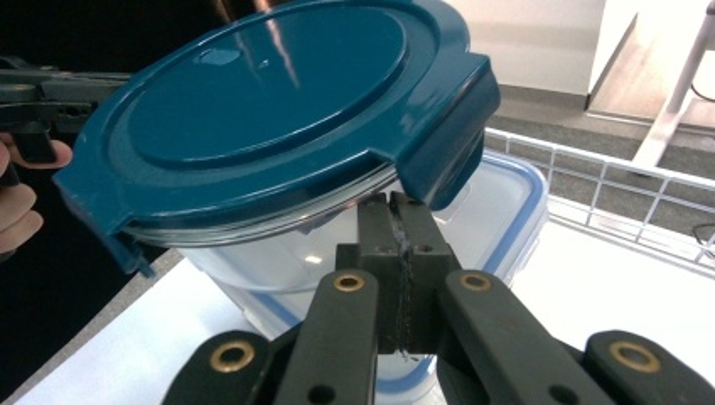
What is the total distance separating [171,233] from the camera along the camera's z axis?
97mm

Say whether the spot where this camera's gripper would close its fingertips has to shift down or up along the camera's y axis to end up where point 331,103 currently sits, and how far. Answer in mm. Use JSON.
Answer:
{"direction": "up", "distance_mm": 36}

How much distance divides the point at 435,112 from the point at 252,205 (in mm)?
53

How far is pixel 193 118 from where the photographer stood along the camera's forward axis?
0.442ft

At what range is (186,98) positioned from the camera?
15.6 cm

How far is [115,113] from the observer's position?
0.161 metres

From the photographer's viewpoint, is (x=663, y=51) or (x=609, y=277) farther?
(x=663, y=51)

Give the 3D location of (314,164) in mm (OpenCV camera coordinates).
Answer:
(-11, -10, 94)

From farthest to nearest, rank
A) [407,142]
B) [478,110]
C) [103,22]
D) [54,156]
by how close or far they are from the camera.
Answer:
[103,22] > [54,156] > [478,110] > [407,142]

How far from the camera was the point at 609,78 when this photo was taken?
64.59 inches

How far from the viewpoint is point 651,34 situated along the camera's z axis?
5.817 feet

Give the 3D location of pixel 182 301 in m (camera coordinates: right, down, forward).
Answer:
(-0.244, 0.139, 0.512)

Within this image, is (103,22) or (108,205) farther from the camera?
(103,22)

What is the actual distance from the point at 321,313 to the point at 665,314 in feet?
1.463

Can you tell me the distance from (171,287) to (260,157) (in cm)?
51.3

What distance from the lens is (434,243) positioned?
81 millimetres

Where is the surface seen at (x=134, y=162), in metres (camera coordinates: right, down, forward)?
(-0.075, -0.013, 0.122)

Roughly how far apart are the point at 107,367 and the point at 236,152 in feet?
1.688

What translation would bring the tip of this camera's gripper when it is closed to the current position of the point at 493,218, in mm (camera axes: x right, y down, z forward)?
(50, 1, 47)

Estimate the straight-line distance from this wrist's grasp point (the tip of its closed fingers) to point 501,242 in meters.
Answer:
0.063

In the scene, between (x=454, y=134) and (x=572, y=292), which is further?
(x=572, y=292)

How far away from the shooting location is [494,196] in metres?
0.166

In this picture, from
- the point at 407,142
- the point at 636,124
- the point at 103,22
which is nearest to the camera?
the point at 407,142

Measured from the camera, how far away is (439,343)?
79mm

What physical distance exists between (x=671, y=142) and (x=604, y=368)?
1701mm

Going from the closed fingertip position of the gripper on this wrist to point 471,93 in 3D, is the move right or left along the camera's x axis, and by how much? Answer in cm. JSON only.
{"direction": "right", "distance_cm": 2.5}

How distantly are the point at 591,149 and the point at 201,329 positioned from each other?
4.854ft
